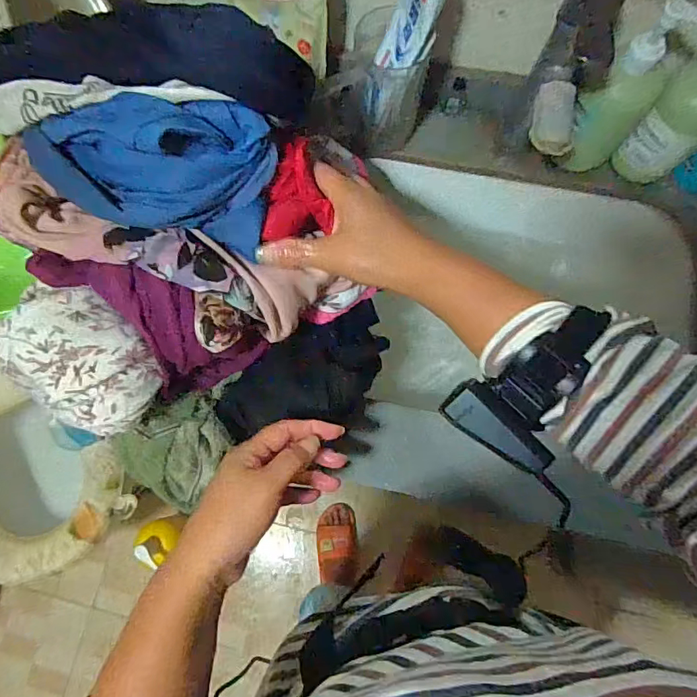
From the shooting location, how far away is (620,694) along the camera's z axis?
0.180 m

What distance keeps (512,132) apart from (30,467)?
116.3 centimetres

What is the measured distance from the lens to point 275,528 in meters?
1.267

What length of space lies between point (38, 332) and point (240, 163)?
18.7 cm

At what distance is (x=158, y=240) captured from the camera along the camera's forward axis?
0.334m

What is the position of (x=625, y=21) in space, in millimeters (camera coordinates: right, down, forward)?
(241, -287, 432)

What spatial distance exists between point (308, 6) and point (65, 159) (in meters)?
0.296

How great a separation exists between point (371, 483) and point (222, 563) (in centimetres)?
20.9

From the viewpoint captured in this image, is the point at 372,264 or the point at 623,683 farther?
the point at 372,264

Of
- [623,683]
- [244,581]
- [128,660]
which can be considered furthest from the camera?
[244,581]

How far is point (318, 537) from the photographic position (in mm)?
1229

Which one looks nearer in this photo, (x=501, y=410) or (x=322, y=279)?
(x=501, y=410)

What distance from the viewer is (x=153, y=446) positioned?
426 millimetres

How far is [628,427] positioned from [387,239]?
18.3 cm

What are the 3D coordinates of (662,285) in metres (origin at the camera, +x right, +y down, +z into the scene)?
(0.386, -0.079, 0.625)

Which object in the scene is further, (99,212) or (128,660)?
(99,212)

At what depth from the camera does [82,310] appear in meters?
0.346

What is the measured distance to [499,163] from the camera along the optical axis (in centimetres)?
60.3

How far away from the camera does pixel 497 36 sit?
0.512 metres

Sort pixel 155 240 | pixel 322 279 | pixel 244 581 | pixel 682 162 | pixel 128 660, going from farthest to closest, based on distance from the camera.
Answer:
pixel 244 581 > pixel 682 162 > pixel 322 279 > pixel 155 240 > pixel 128 660

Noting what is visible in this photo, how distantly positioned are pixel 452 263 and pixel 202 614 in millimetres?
276

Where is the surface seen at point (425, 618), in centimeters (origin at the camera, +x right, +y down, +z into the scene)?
(5.3, 19.3, 36.0)

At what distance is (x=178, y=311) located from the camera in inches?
13.48
